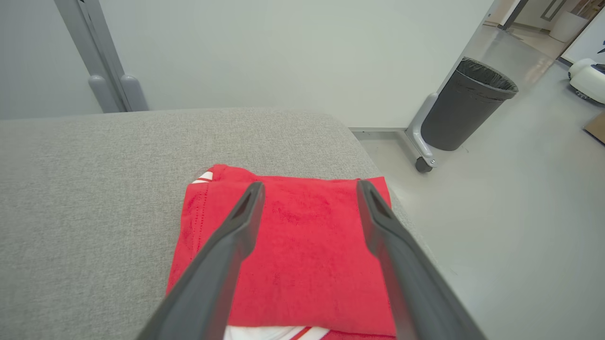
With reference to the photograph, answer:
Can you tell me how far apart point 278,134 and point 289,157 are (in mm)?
50

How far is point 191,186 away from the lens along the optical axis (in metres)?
0.213

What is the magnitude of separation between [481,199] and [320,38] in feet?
2.779

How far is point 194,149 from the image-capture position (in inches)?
11.44

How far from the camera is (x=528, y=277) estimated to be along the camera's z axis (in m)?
0.692

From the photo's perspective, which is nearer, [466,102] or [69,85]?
[69,85]

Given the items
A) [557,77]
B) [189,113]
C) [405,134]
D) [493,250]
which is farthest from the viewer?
[557,77]

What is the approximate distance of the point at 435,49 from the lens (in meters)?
0.737

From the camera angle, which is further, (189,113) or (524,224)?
(524,224)

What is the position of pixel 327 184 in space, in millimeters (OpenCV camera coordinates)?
(28, 17, 258)

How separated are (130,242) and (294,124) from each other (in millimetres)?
263

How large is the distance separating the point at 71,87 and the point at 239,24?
45.3 cm

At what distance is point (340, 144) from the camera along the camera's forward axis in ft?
1.223

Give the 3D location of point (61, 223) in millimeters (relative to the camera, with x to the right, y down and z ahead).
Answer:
(-216, 49, 199)

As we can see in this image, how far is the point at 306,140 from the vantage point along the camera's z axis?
1.160 ft

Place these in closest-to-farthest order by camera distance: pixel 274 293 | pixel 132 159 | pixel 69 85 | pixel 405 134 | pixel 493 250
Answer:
pixel 274 293 < pixel 132 159 < pixel 69 85 < pixel 493 250 < pixel 405 134

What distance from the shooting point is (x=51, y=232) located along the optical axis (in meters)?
0.193

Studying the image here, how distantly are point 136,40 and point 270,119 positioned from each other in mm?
435

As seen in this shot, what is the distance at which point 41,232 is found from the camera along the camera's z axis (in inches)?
7.50

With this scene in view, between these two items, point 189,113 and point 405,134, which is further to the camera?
point 405,134

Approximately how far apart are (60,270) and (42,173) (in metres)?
0.119

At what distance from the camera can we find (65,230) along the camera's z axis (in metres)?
0.196

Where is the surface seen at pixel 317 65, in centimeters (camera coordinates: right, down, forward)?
(4.7, -30.9, 69.6)
